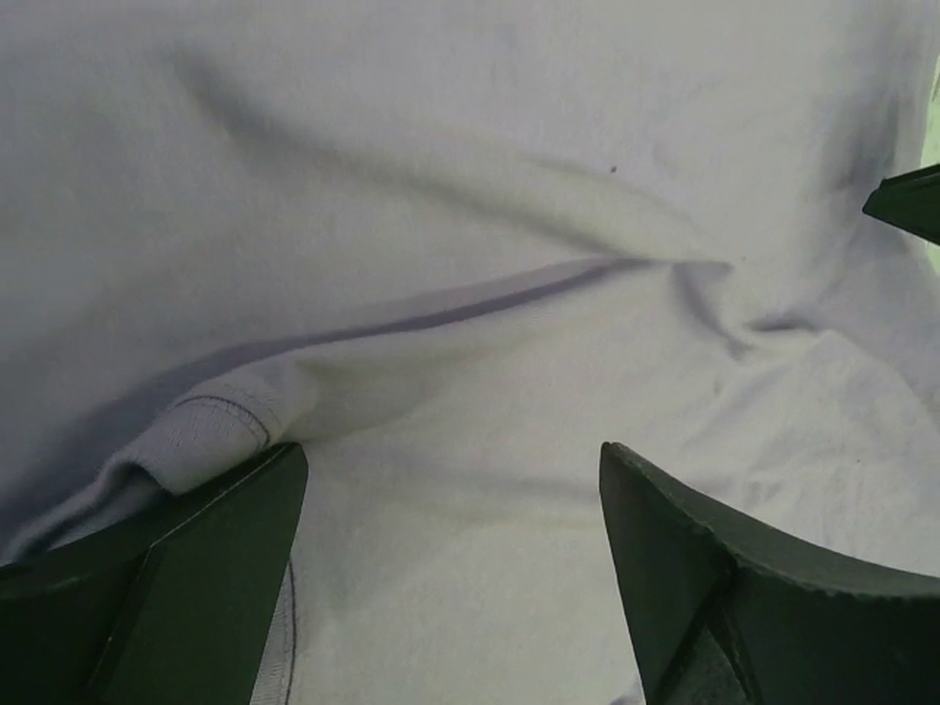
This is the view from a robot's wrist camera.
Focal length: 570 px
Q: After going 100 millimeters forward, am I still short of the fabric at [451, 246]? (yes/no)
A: no
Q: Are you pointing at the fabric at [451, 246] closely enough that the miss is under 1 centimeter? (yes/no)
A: no
